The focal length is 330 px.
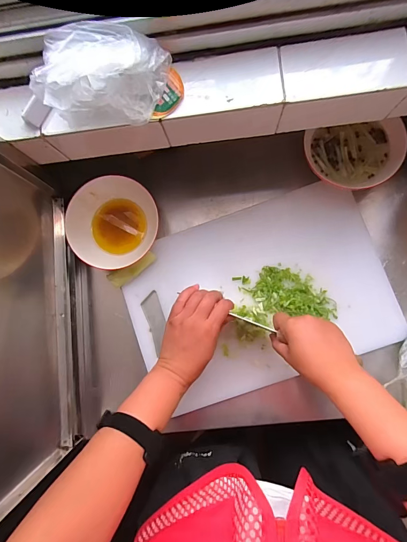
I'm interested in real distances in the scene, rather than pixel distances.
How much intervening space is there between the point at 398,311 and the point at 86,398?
21.63 inches

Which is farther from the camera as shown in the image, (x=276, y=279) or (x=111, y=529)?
(x=276, y=279)

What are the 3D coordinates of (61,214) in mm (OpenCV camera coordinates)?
(-238, -96, 557)

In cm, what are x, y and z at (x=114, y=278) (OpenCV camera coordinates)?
(-15.3, 1.3, 57.0)

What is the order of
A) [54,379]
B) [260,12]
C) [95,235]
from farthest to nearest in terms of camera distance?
[95,235]
[54,379]
[260,12]

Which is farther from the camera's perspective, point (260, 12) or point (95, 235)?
point (95, 235)

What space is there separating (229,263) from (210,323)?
15.2cm

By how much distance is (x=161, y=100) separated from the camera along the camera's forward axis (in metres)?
0.40

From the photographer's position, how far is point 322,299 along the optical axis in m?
0.55

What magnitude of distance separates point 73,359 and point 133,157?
369mm

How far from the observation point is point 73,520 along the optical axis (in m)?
0.30

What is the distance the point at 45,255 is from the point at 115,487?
0.40m

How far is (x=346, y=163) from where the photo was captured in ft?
1.81

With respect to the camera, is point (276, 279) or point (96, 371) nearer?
point (276, 279)

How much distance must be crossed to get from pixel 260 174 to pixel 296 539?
54.2 centimetres

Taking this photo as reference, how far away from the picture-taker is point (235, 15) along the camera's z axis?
377 mm

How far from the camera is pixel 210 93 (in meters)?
0.40

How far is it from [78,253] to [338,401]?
17.18 inches

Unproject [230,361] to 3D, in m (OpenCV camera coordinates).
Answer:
(0.044, 0.151, 0.554)

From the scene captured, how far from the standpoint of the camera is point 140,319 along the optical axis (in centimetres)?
57.7

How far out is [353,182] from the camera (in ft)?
1.81

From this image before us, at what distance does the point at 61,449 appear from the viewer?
50.9 cm

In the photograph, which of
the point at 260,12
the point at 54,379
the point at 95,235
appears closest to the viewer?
the point at 260,12
